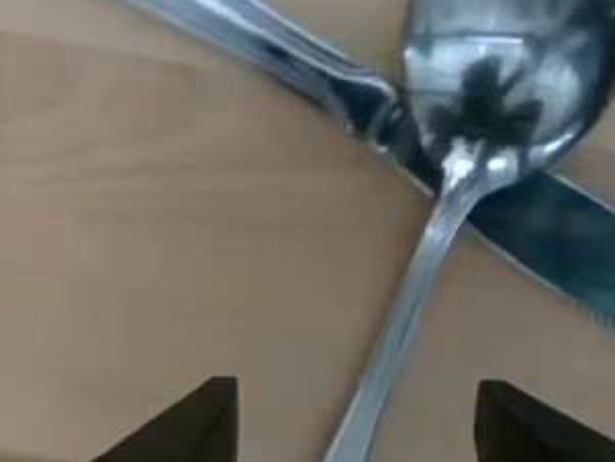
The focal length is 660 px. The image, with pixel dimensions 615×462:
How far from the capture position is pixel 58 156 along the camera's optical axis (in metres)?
0.134

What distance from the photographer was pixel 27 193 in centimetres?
13.6

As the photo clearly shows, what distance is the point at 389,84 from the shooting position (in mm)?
125

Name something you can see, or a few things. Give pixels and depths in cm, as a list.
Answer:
- spoon (387, 366): 14.0 cm

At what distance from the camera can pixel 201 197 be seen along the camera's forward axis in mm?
135

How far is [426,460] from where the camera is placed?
146mm

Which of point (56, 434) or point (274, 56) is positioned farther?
point (56, 434)

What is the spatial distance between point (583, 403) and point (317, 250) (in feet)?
0.219

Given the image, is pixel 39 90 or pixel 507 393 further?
pixel 39 90

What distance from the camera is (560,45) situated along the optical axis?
0.365 feet

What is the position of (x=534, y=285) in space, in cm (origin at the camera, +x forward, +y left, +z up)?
(13.5, -4.6, -1.1)

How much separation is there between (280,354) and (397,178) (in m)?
0.045

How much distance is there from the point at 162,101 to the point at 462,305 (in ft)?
0.239

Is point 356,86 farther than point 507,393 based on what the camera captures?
Yes

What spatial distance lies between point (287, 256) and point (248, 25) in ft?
0.147

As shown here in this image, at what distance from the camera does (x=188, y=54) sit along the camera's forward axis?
128mm

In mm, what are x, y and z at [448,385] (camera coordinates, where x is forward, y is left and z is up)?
(141, -30, -33)

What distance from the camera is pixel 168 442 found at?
0.077m
